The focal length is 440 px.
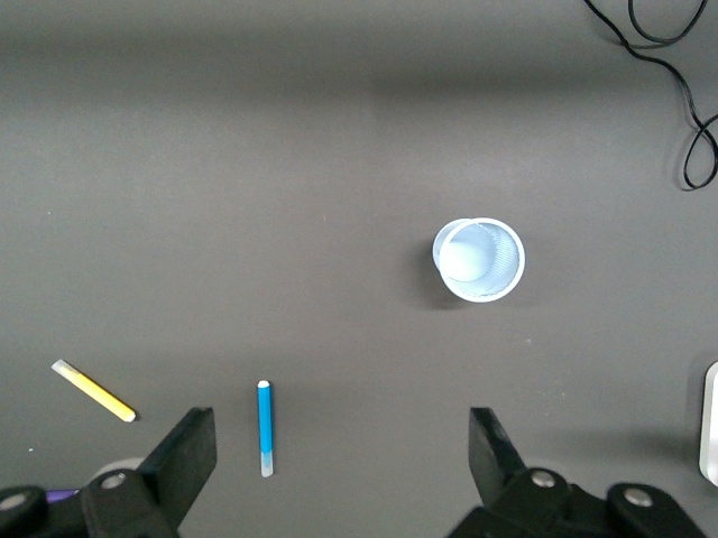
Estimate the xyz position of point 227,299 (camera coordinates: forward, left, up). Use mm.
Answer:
(581, 181, -39)

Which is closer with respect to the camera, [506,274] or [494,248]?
[506,274]

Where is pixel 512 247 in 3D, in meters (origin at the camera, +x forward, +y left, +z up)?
(0.473, -0.164, 0.026)

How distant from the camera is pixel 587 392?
22.22 inches

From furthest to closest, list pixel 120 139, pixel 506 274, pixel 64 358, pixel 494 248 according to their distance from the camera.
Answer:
1. pixel 64 358
2. pixel 120 139
3. pixel 494 248
4. pixel 506 274

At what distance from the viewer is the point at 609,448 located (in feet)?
1.870

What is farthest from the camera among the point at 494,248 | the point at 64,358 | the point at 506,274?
the point at 64,358

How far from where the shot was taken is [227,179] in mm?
565

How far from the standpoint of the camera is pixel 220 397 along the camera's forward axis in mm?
596

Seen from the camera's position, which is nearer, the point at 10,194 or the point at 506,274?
the point at 506,274

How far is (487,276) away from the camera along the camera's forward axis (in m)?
0.532

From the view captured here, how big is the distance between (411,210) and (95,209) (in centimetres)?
42.1

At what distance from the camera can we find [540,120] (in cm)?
53.4

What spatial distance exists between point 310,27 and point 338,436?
0.535 metres

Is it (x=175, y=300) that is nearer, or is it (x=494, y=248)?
(x=494, y=248)

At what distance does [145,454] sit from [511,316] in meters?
0.543

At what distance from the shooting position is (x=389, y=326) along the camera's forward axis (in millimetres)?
571

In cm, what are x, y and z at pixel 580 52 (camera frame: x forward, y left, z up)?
(52.3, -26.6, 26.6)

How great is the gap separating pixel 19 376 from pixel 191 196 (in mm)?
362

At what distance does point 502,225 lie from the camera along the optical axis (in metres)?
0.454

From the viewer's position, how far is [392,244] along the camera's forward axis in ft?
1.839

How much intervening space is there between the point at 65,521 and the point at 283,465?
546 millimetres

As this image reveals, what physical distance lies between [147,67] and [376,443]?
580mm
